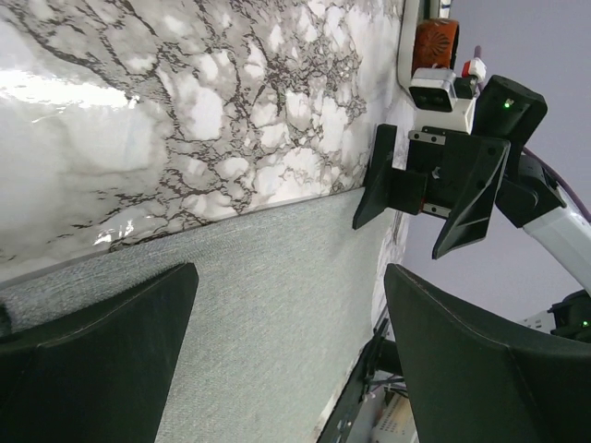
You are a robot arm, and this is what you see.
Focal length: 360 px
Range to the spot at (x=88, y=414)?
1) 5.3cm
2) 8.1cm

2

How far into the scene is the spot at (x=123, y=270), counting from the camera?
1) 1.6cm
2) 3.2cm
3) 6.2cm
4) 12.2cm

4

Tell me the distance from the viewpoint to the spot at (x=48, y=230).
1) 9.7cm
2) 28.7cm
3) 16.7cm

1

